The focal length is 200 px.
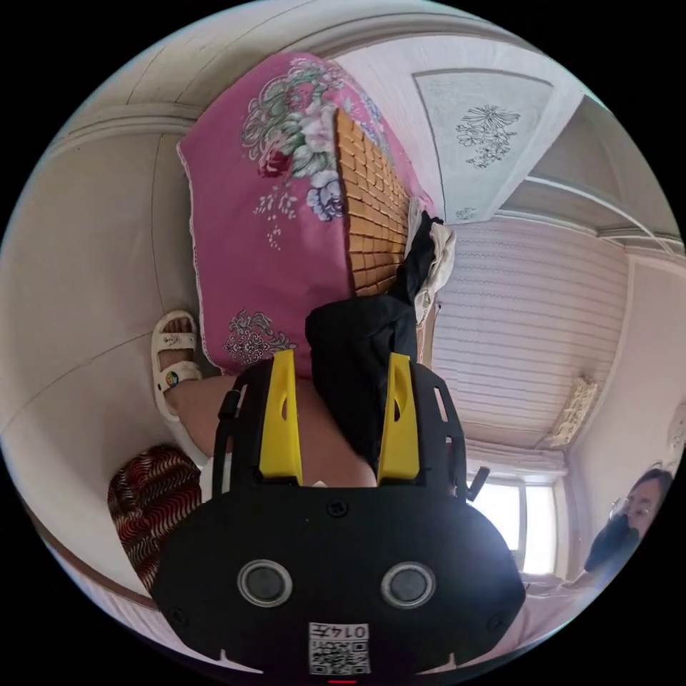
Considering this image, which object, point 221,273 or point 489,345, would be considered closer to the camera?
point 221,273

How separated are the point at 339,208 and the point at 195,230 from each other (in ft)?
1.114

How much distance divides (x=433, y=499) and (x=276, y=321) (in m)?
0.281

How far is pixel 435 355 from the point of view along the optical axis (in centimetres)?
220.7

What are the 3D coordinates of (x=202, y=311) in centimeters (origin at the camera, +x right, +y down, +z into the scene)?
(-30.9, -8.3, 36.7)

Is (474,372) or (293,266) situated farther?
(474,372)

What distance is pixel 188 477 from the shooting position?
1.186ft

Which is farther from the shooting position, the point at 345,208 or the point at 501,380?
the point at 501,380

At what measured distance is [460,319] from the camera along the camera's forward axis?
76.29 inches

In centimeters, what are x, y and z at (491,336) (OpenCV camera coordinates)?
(158.7, -15.2, 184.6)

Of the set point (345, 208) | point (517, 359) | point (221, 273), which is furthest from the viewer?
point (517, 359)

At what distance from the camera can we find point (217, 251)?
0.951 feet

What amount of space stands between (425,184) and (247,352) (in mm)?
1053

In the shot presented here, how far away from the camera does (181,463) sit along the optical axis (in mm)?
395

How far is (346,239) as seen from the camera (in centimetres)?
23.1

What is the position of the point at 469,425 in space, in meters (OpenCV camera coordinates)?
(1.722, 1.047, 2.388)

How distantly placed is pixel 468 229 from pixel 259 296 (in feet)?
7.029

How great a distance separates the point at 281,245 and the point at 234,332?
7.35 inches

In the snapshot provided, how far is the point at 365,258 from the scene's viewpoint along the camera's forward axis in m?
0.277

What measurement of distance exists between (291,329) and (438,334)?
2.138 m

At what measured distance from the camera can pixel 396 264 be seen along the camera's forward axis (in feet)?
1.424

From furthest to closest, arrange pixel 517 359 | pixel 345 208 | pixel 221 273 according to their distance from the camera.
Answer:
pixel 517 359 > pixel 221 273 > pixel 345 208

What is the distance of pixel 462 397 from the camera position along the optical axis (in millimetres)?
2275
